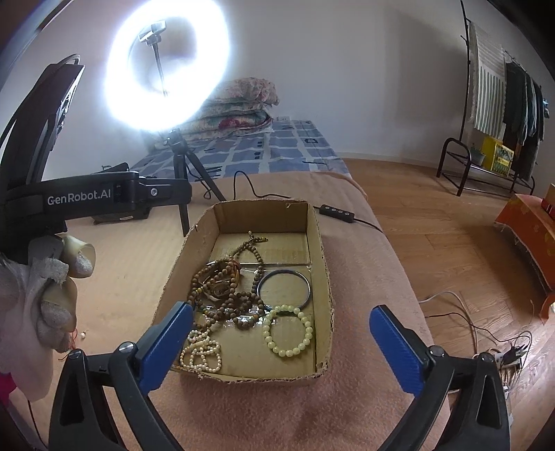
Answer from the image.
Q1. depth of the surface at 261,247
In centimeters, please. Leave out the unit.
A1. 34.1

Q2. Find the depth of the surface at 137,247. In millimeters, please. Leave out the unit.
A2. 365

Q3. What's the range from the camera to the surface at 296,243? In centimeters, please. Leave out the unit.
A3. 34.3

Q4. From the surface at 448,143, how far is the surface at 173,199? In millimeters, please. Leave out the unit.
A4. 2004

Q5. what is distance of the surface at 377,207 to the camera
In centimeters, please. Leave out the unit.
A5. 102.9

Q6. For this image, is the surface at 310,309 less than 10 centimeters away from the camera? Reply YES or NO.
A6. NO

